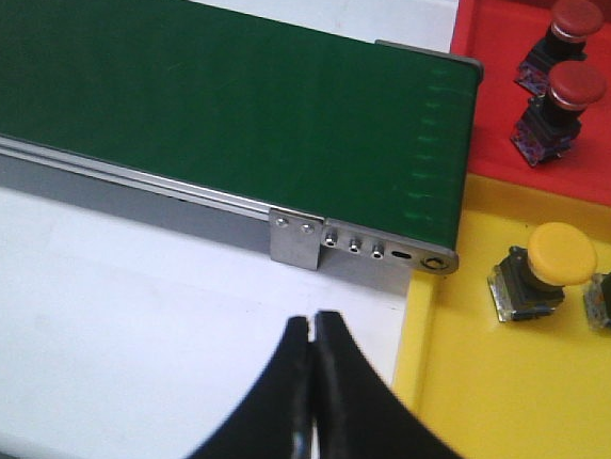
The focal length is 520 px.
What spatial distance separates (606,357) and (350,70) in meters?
0.25

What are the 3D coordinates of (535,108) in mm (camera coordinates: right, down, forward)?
(167, -88, 379)

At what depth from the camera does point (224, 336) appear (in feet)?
1.11

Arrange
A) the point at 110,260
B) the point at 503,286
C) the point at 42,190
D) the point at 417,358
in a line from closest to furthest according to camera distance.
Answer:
the point at 417,358 → the point at 503,286 → the point at 110,260 → the point at 42,190

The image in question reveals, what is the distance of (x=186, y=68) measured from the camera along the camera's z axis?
13.77 inches

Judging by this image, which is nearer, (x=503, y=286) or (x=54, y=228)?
(x=503, y=286)

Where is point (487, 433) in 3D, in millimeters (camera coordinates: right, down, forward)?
(107, 120, 314)

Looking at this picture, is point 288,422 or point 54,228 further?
point 54,228

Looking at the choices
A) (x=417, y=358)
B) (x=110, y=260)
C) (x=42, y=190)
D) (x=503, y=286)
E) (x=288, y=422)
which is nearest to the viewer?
(x=288, y=422)

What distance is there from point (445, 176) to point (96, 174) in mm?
211

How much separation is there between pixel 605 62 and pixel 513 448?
0.34 meters

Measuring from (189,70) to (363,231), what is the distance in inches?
6.38

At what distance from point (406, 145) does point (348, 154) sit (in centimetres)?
3.8

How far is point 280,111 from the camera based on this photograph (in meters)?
0.34

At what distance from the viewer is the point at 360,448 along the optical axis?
6.7cm

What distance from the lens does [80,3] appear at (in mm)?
375

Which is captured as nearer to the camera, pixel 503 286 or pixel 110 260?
pixel 503 286

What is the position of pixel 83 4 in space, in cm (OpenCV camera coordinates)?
(-15.8, -16.0, 37.4)

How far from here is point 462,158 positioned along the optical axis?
1.066ft

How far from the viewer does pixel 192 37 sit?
1.193 ft

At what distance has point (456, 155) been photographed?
1.066 feet

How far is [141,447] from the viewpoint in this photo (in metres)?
0.31

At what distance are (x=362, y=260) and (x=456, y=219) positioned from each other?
3.25 inches
